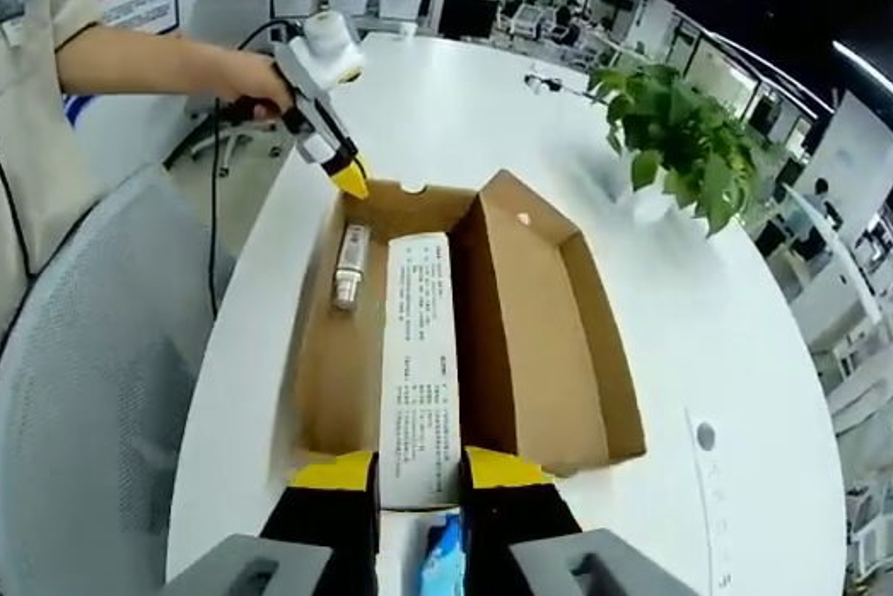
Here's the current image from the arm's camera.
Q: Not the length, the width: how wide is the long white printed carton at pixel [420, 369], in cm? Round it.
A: 3cm
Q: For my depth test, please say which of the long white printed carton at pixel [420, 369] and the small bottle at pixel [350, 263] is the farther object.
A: the small bottle
